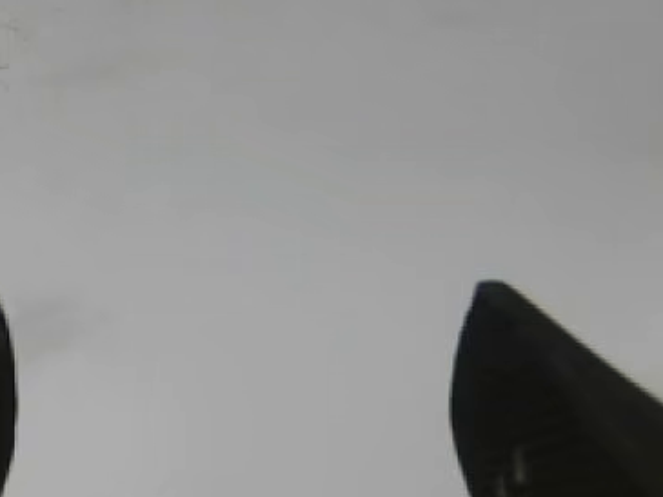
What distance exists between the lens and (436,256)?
0.396m

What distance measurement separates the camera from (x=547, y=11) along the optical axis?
47.9cm

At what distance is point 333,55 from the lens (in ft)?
1.505

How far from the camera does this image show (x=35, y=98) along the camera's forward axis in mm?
435

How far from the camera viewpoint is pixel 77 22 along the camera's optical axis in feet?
1.524

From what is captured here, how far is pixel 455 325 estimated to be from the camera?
37.9 centimetres

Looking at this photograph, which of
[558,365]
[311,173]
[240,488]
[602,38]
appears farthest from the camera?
[602,38]

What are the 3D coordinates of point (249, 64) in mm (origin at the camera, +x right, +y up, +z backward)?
(-42, 95, -453)

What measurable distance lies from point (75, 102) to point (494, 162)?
0.207 m

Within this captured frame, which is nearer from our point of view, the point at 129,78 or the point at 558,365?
the point at 558,365

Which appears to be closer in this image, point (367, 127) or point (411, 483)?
point (411, 483)

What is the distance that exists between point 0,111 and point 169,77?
86 millimetres

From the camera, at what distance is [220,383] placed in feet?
1.181

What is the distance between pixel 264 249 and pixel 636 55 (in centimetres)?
22.0

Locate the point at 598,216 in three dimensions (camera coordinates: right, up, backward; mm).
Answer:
(118, 15, -411)

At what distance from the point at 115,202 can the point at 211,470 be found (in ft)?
0.437

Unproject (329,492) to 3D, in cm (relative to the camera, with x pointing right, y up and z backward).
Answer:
(-0.1, -9.0, -34.0)

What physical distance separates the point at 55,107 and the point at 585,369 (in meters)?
0.379

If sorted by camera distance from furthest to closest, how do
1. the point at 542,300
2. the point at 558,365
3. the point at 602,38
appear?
the point at 602,38
the point at 542,300
the point at 558,365

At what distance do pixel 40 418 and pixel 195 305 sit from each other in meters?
0.076

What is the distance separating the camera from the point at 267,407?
13.99 inches

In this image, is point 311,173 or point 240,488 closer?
point 240,488

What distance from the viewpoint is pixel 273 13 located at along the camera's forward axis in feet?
1.553
